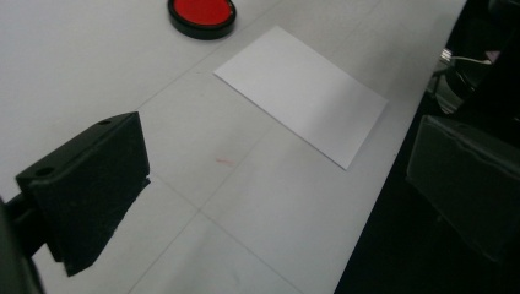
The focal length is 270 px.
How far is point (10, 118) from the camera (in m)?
0.19
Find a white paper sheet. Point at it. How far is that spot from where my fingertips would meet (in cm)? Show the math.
Where the fingertips would meet: pixel (271, 135), depth ≈ 10.8 cm
White paper sheet: pixel (291, 82), depth ≈ 26.2 cm
Ahead = object depth - fingertip depth = 26.2 - 10.8 = 15.4 cm
Right of the fingertips ≈ 2.6 cm
Down from the fingertips ≈ -5.9 cm
Distance = √(ahead² + right² + down²) = √(15.4² + 2.6² + (-5.9)²) = 16.7 cm
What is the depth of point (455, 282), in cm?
21.1
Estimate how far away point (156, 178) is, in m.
0.19
